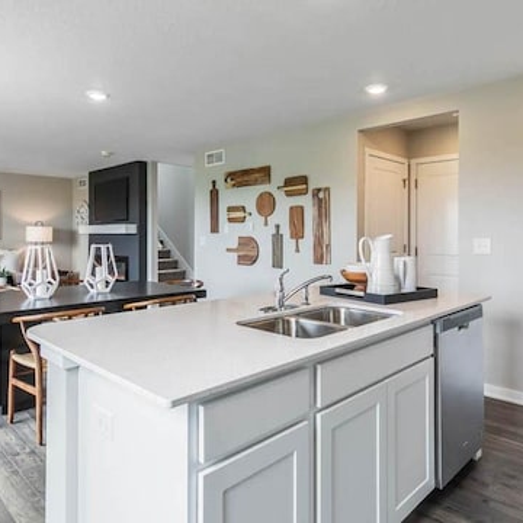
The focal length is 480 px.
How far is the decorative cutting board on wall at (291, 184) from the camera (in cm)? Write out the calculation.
Edges: (277, 189), (308, 185)
Real size ~ 30.9 cm
Size in the image = sqrt((308 - 277)**2 + (189 - 185)**2) = 31 px
Distance = focal length * real size / size in the image = 480 * 30.9 / 31 = 478.5 cm
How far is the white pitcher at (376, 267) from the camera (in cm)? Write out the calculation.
Edges: (376, 236), (382, 295)
Real size ~ 28.6 cm
Size in the image = sqrt((382 - 376)**2 + (295 - 236)**2) = 59 px
Distance = focal length * real size / size in the image = 480 * 28.6 / 59 = 232.7 cm
